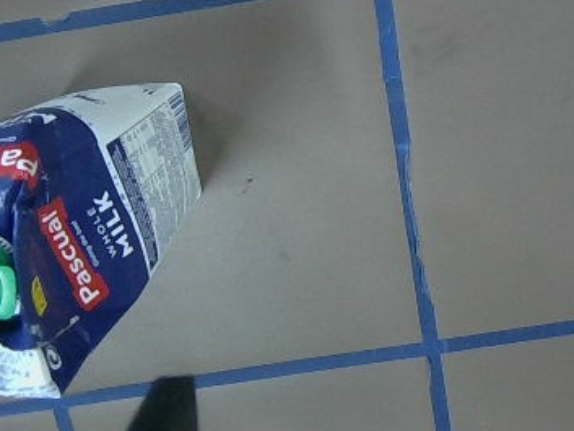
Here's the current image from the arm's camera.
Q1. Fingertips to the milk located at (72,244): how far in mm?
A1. 182 millimetres

